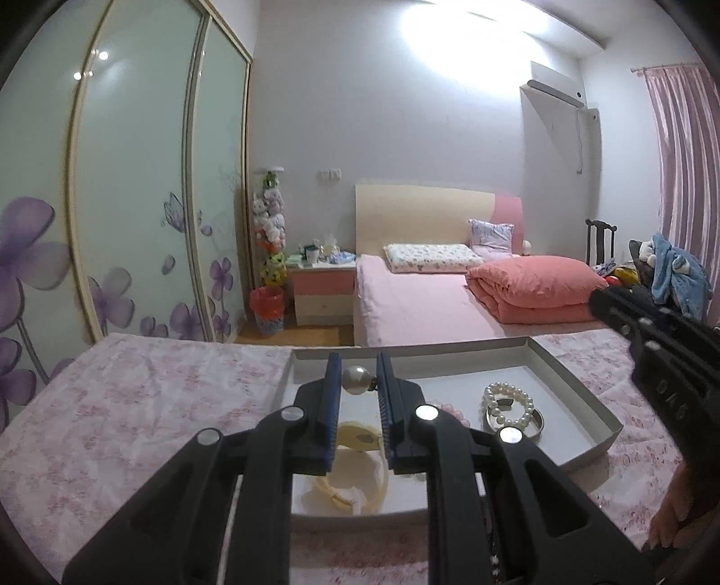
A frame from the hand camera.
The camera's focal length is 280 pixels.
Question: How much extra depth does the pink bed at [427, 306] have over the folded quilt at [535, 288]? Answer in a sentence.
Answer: It's 0.28 m deeper.

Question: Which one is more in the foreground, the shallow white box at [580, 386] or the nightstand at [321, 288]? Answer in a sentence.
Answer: That would be the shallow white box.

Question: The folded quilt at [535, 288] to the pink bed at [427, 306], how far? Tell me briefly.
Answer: 0.53 m or so.

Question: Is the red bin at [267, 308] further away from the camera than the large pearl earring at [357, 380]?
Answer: yes

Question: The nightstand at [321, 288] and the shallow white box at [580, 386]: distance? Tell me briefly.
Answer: About 1.80 m, straight-line.

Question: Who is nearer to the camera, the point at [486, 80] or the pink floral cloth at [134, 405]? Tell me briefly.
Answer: the pink floral cloth at [134, 405]

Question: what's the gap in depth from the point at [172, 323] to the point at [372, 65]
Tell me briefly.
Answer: Around 0.60 m deeper.

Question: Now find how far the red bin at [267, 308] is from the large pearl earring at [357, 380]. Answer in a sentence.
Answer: My estimate is 1.86 m.

